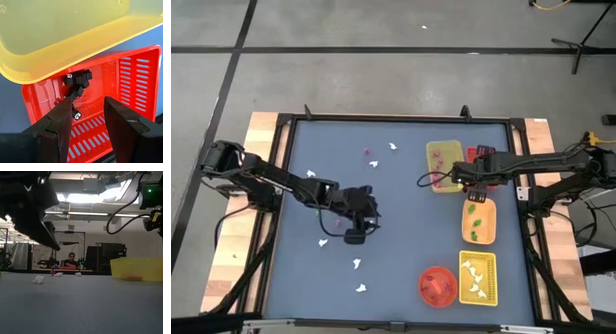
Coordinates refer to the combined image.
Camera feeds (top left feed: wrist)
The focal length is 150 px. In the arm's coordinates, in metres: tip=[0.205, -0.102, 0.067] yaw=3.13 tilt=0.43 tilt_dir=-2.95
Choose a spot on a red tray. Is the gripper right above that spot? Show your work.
Red tray: at (129, 77)
Where the gripper would land: (56, 80)
Gap right in the picture ≈ 0.101 m
Gap up in the picture ≈ -0.003 m
Picture right, in the arm's axes = (cos(yaw), sin(yaw)) = (cos(3.13), sin(3.13)) = (-1.000, 0.012)
Picture up, in the arm's axes = (-sin(yaw), cos(yaw)) = (-0.012, -1.000)
Move = gap right × picture right + gap up × picture up = 0.101 × (-1.000, 0.012) + (-0.003) × (-0.012, -1.000) = (-0.101, 0.004) m
Goal = tip + move = (0.205, -0.102) + (-0.101, 0.004) = (0.104, -0.098) m
Length of the move = √((-0.101)² + 0.004²) = 0.101 m
Lined up (within 0.02 m)? 0.101 ≥ 0.02, so no
